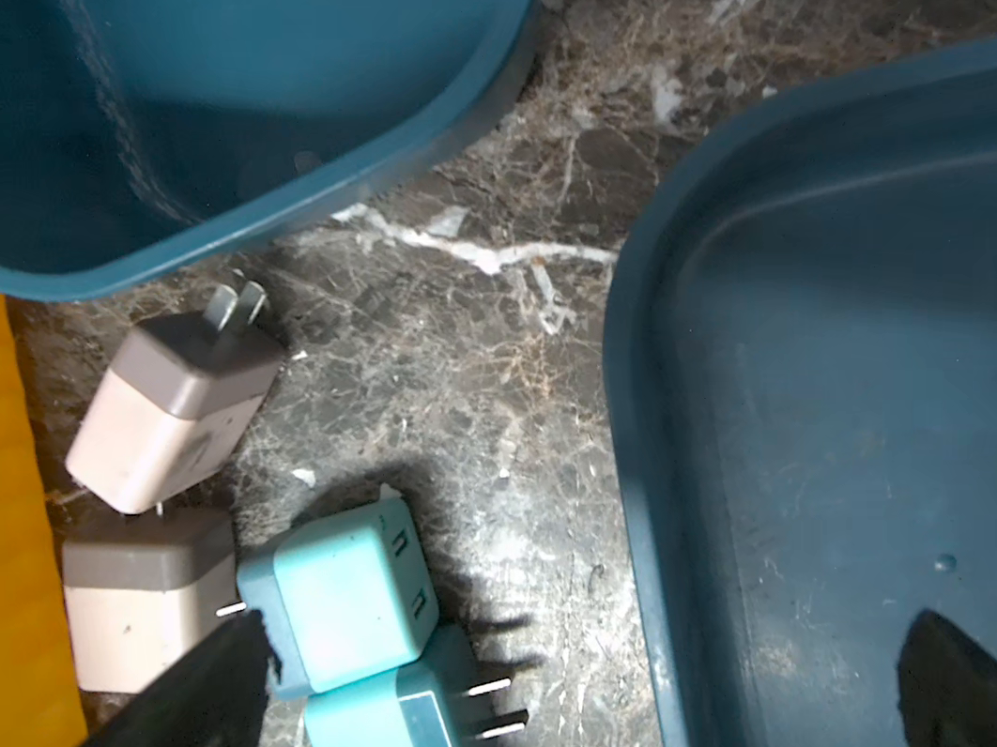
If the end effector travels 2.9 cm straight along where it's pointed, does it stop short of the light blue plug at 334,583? yes
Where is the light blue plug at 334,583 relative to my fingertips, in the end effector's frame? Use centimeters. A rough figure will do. 7 cm to the left, then 6 cm down, then 6 cm forward
